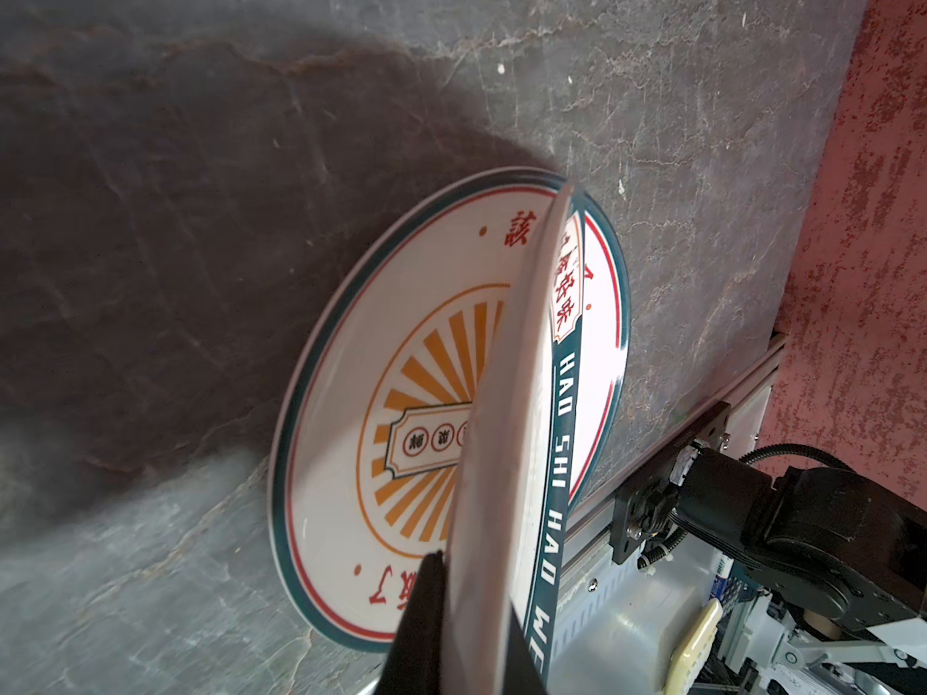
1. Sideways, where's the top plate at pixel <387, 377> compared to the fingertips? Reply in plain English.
The side-to-side move that centers the gripper on the top plate at pixel <387, 377> is 2.4 centimetres to the left.
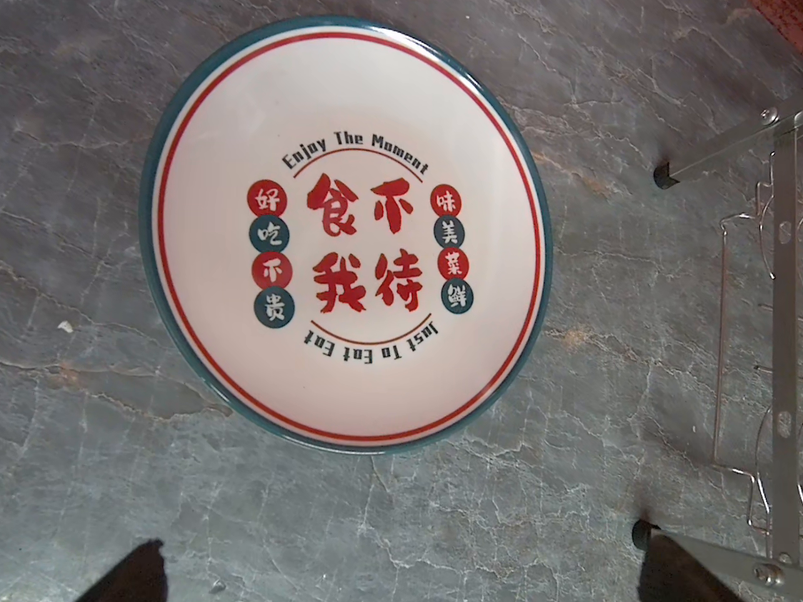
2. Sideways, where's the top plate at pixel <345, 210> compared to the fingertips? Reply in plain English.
The side-to-side move that centers the gripper on the top plate at pixel <345, 210> is 3.0 centimetres to the left.
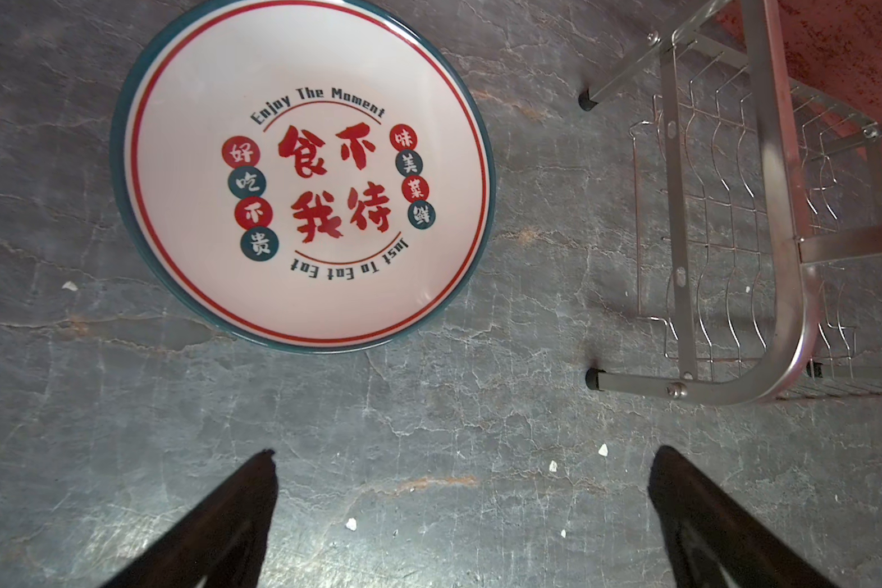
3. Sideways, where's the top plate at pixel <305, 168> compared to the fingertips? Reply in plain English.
The side-to-side move that centers the gripper on the top plate at pixel <305, 168> is 9.4 centimetres to the left.
